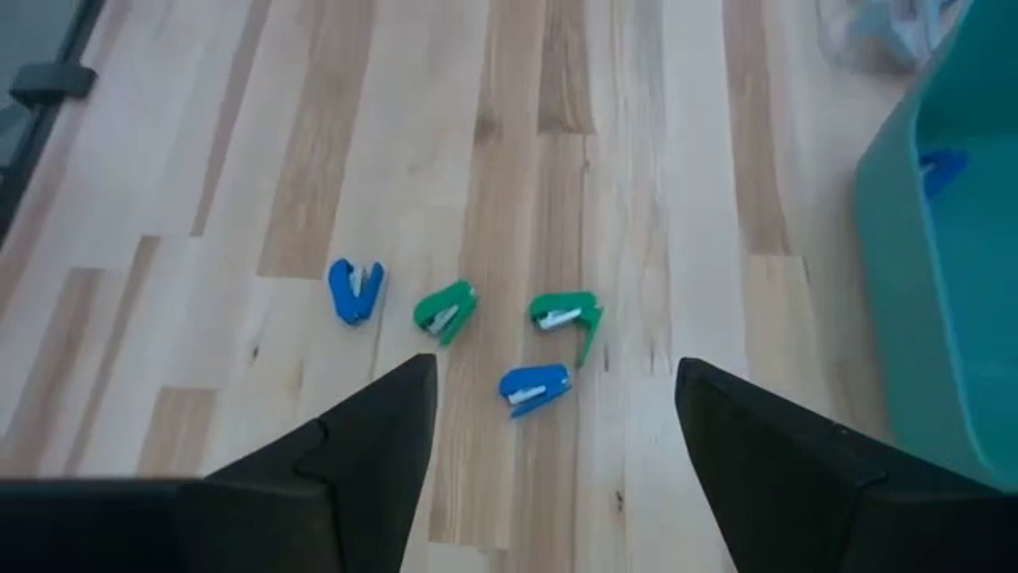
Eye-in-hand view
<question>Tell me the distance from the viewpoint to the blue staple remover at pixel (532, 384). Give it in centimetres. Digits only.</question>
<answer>28.4</answer>
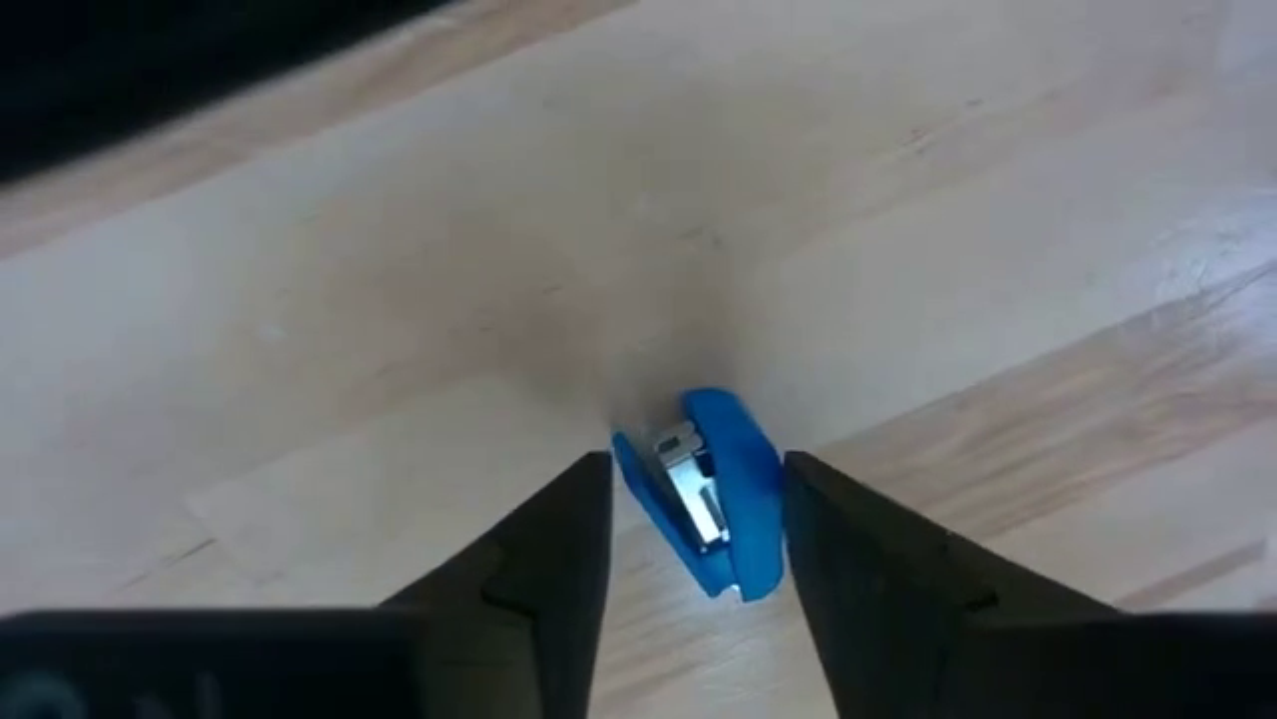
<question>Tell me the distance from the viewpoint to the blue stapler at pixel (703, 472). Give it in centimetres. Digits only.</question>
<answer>11.2</answer>
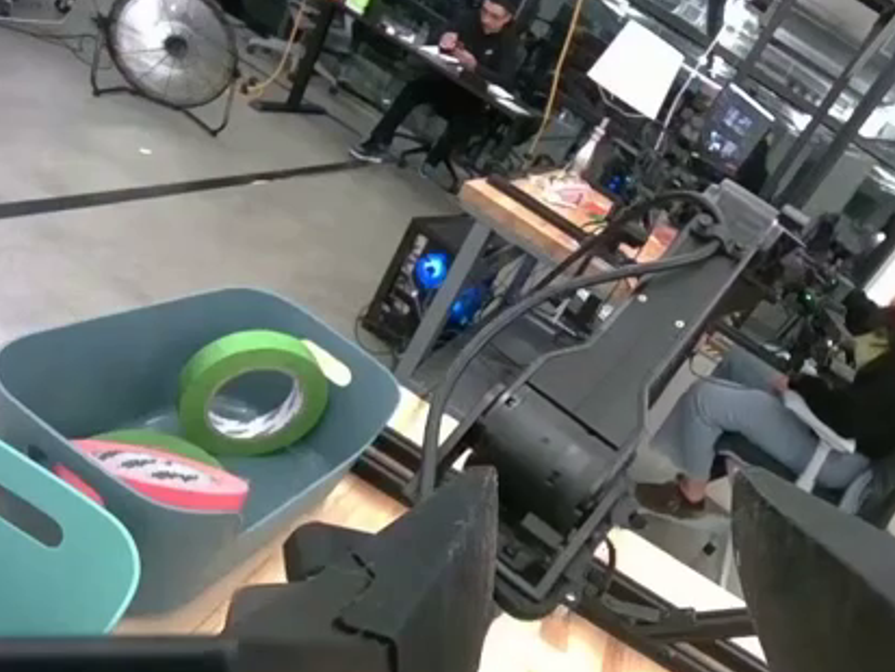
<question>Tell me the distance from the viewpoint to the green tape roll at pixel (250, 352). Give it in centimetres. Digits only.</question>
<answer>55.8</answer>
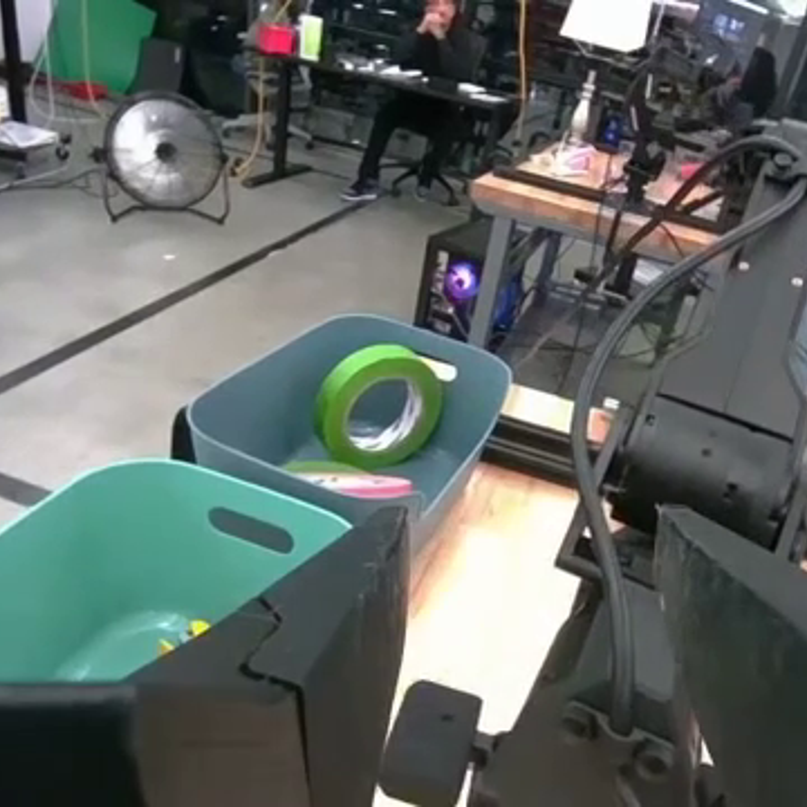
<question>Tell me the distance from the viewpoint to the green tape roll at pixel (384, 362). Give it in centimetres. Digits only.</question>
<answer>63.6</answer>
